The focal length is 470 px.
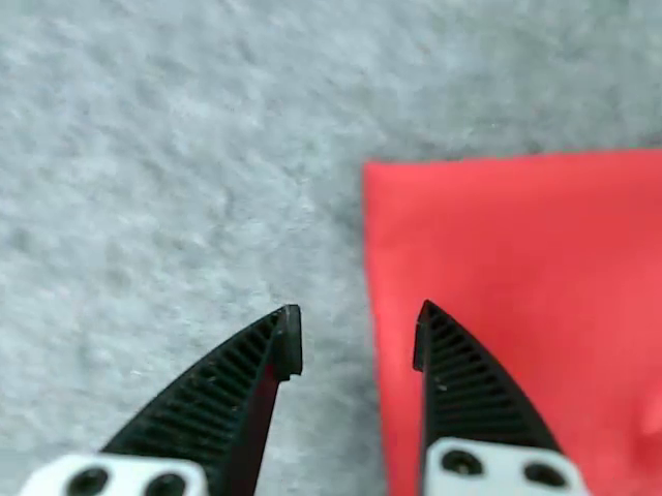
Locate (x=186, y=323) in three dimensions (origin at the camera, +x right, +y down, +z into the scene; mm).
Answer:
(-45, 28, 161)

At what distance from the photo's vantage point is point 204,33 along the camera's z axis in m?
0.137

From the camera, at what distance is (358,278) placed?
0.527 feet

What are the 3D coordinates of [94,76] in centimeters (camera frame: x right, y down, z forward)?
(-6.6, -4.8, 13.9)

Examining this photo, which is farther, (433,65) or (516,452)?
(433,65)

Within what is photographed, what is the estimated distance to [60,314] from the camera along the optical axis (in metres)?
0.158

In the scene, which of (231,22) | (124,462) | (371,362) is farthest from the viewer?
(371,362)

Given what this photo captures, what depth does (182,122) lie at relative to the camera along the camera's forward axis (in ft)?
0.471

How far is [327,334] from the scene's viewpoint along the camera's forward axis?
0.166 meters

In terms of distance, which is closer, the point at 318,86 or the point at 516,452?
the point at 516,452

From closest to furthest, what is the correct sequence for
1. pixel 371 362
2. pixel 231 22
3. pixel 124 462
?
pixel 124 462 < pixel 231 22 < pixel 371 362

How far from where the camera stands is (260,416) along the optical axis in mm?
100

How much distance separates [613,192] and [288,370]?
0.110 m

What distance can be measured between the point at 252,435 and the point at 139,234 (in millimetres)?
84

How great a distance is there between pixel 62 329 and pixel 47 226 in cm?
3.5

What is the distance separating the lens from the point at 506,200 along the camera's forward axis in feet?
0.463

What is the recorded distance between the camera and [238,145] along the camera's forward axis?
14.6 centimetres

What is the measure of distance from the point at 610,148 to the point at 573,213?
0.100ft

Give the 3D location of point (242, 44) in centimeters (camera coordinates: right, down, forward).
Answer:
(-2.2, -5.8, 13.9)

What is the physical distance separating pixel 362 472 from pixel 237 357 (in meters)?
0.107

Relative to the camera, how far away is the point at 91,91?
5.51 inches

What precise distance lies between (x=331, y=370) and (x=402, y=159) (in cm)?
7.9

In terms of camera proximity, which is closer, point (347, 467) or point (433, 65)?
point (433, 65)
